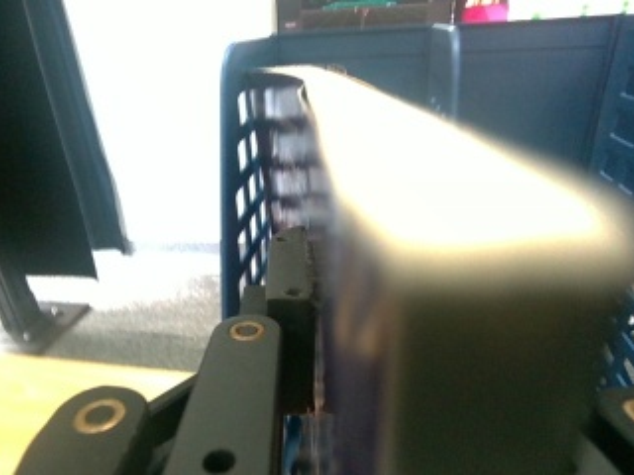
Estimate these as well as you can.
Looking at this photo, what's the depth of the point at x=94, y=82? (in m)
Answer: approx. 1.59 m
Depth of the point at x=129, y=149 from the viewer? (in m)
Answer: approx. 1.71 m
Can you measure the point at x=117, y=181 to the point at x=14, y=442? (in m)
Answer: approx. 1.63 m
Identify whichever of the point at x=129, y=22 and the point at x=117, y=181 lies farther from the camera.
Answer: the point at x=117, y=181
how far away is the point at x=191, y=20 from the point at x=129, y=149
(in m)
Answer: approx. 0.56 m
